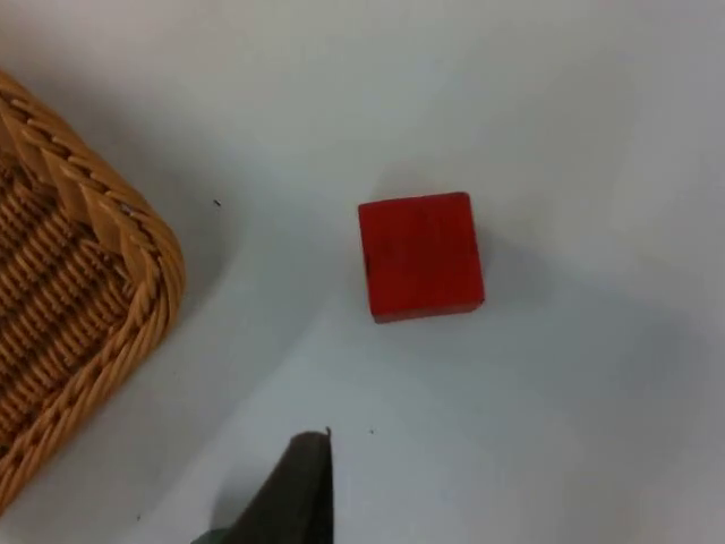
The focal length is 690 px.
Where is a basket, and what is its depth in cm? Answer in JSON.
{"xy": [92, 263], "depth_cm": 33.8}
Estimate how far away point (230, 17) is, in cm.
37.0
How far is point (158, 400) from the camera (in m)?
0.341
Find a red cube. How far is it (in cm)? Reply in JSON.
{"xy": [419, 240], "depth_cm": 29.4}
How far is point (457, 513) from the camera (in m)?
0.325
